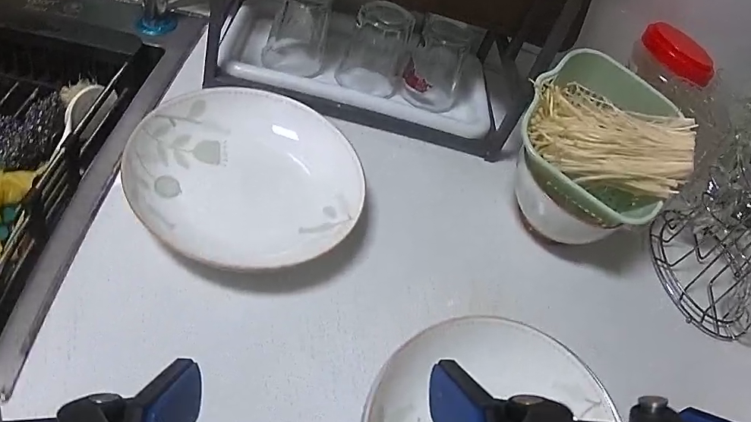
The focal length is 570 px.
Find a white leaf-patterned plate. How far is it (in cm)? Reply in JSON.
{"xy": [239, 178], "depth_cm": 45.5}
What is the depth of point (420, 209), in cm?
48.2
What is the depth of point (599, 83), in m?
0.454
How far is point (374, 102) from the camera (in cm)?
51.9
